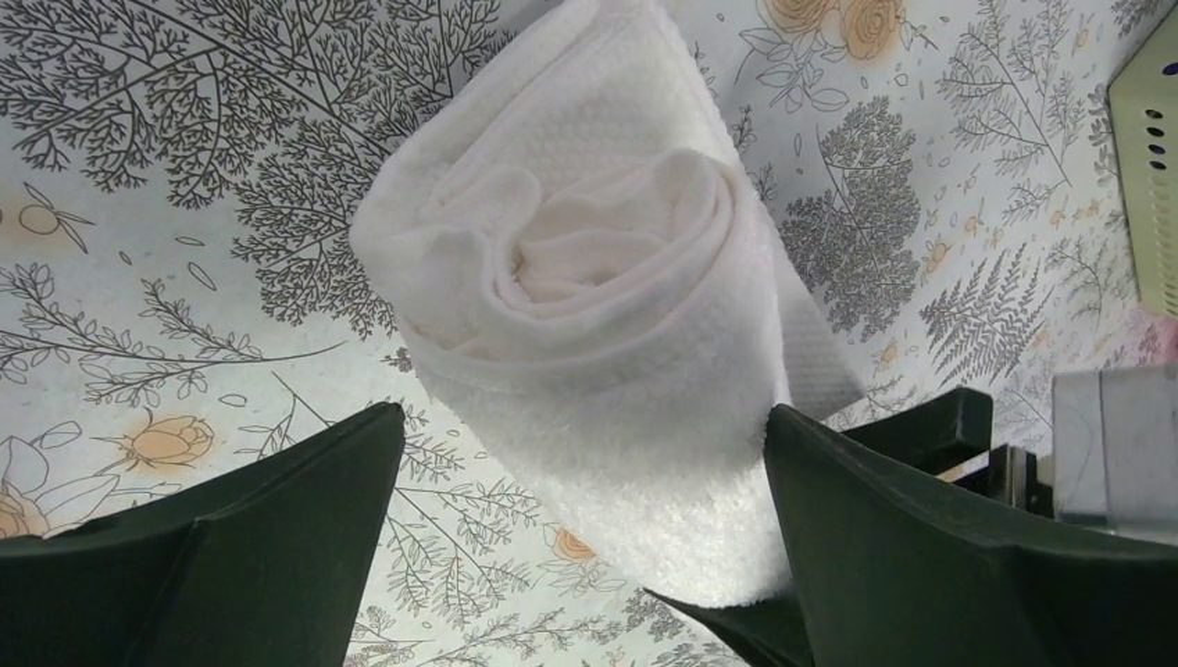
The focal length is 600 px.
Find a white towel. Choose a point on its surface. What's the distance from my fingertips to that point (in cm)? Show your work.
Where the fingertips would meet: at (581, 418), depth ≈ 14.9 cm
White towel: at (566, 243), depth ≈ 13.9 cm
Ahead = object depth - fingertip depth = 13.9 - 14.9 = -1.0 cm
Right of the fingertips ≈ -0.3 cm
Down from the fingertips ≈ -4.2 cm
Distance = √(ahead² + right² + down²) = √((-1.0)² + (-0.3)² + (-4.2)²) = 4.3 cm
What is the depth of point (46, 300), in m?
0.14
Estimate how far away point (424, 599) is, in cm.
24.8
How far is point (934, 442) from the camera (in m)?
0.19
